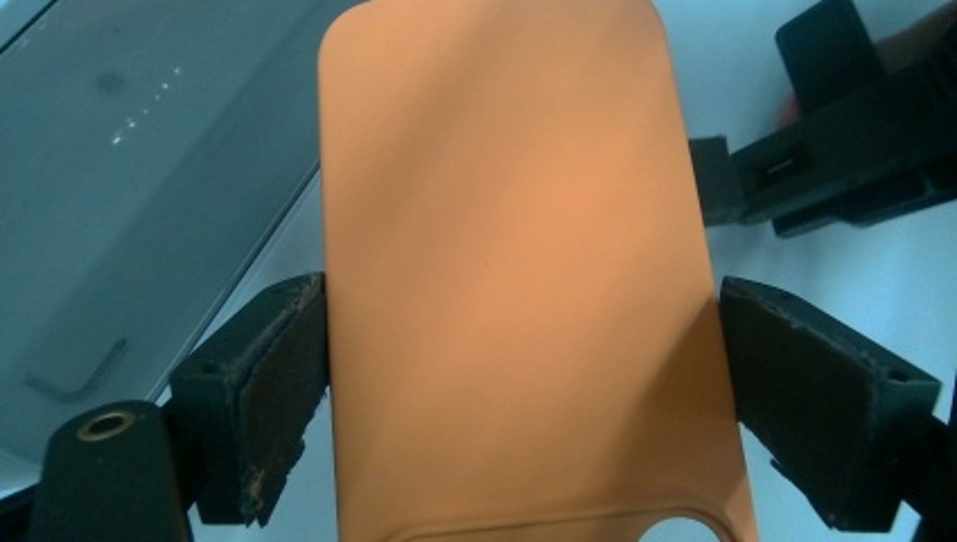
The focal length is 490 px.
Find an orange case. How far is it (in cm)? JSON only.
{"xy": [533, 405], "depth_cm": 8.0}
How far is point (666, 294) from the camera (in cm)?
8.4
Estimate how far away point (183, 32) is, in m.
0.184
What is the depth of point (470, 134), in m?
0.089
